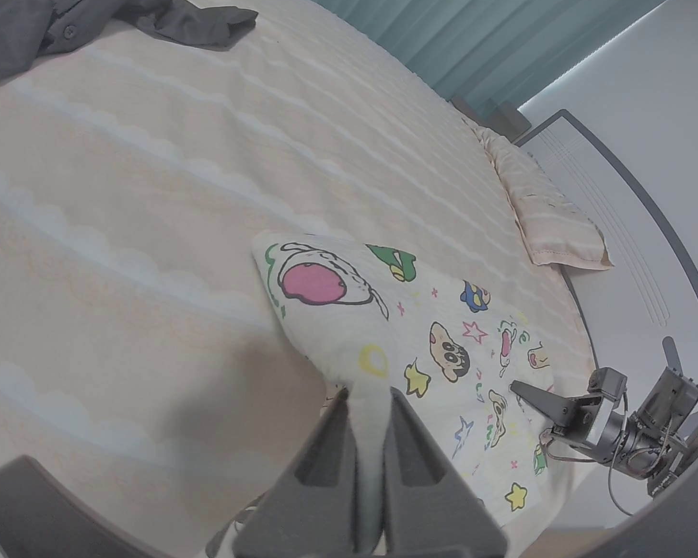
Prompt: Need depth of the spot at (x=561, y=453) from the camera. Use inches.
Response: It's about 10.2 inches away.

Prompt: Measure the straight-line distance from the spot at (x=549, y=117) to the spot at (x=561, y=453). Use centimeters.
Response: It comes to 150.1 centimeters.

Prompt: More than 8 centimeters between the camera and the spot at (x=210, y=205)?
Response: Yes.

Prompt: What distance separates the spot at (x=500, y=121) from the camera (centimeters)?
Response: Its depth is about 115.7 centimeters.

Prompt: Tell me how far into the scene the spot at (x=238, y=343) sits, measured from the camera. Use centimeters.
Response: I'd estimate 12.2 centimeters.

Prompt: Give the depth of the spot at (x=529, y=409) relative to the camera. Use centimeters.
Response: 19.8 centimeters.

